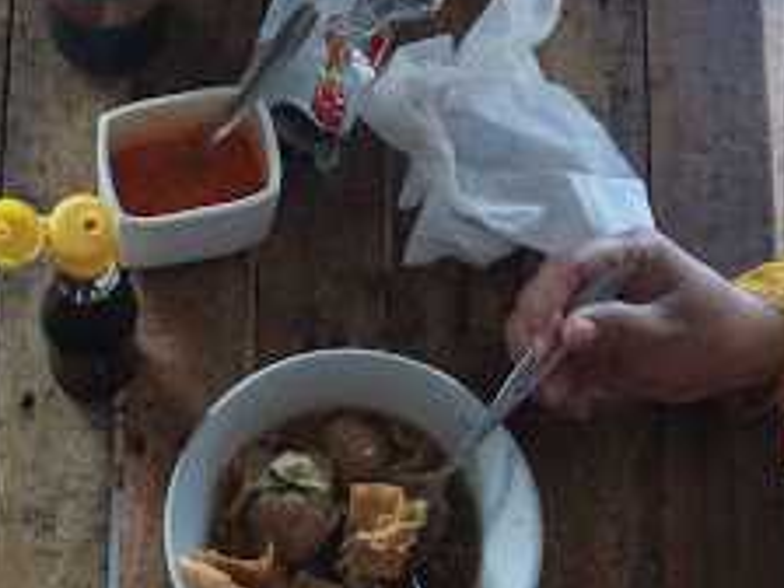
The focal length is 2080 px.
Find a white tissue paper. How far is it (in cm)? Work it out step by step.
Location: (502, 134)
Edges: (474, 26), (537, 250)
Size in the image = sqrt((537 - 474)**2 + (250 - 26)**2) = 233 px
Actual size ~ 11.0 cm
Distance = focal length * actual size / size in the image = 2080 * 11.0 / 233 = 98.2 cm
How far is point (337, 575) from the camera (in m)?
0.913
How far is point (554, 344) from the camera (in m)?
0.931
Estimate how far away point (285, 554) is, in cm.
90.8
